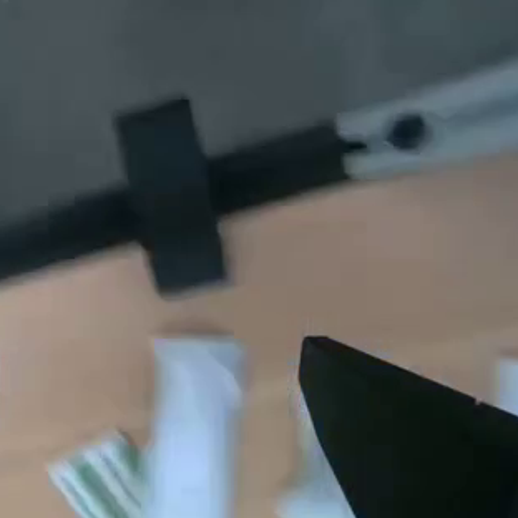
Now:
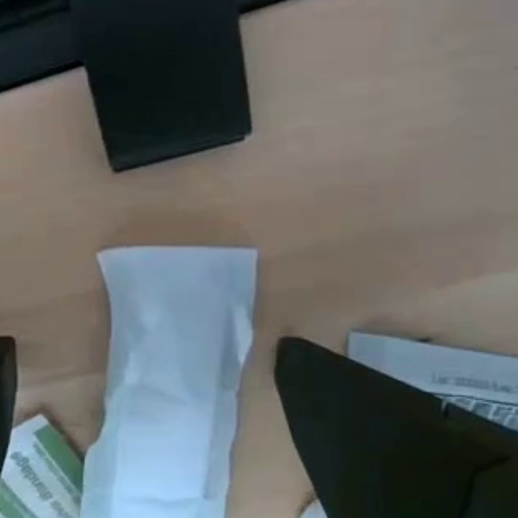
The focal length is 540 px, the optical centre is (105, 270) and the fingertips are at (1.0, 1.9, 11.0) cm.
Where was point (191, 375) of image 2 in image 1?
[204, 410]
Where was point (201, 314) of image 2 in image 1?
[208, 375]
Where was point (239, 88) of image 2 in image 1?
[220, 259]
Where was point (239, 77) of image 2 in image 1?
[219, 253]
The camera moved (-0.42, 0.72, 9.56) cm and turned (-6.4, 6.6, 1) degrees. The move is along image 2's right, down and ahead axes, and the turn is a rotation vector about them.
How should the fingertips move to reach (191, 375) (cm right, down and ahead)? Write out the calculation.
Same point in image 1: (204, 410)
Lens distortion: small
Without the rotation = (204, 410) rotated by (6.4, -6.6, -1) degrees = (141, 344)
Shift in x = 141 - 191 = -50 px
Pixels from centre = 141 - 105 = 36 px
Depth = (focal length × move right - pixels from centre × move ahead) / shift = (540 × (-0.42) - 36 × 9.56) / (-50) = (-226.8 - 344.16) / (-50) = -570.96 / (-50) = 11.4 cm
Right of the camera = (x - centre x) × depth / focal length = (191 - 105) × 11.4 / 540 = 1.8 cm
Down from the camera = (y - centre y) × depth / focal length = (375 - 270) × 11.4 / 540 = 2.2 cm
Offset = (right, down, depth) - fingertips = (1.8, 2.2, 11.4) - (1.0, 1.9, 11.0) = (0.8, 0.3, 0.4) cm
Between the fingers? yes
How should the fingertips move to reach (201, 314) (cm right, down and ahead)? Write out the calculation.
Same point in image 1: (208, 375)
Lens distortion: small
Without the rotation = (208, 375) rotated by (6.4, -6.6, -1) degrees = (145, 311)
Shift in x = 145 - 201 = -56 px
Pixels from centre = 145 - 105 = 40 px
Depth = (focal length × move right - pixels from centre × move ahead) / shift = (540 × (-0.42) - 40 × 9.56) / (-56) = (-226.8 - 382.4) / (-56) = -609.2 / (-56) = 10.9 cm
Right of the camera = (x - centre x) × depth / focal length = (201 - 105) × 10.9 / 540 = 1.9 cm
Down from the camera = (y - centre y) × depth / focal length = (314 - 270) × 10.9 / 540 = 0.9 cm
Offset = (right, down, depth) - fingertips = (1.9, 0.9, 10.9) - (1.0, 1.9, 11.0) = (0.9, -1.0, -0.1) cm
Between the fingers? yes
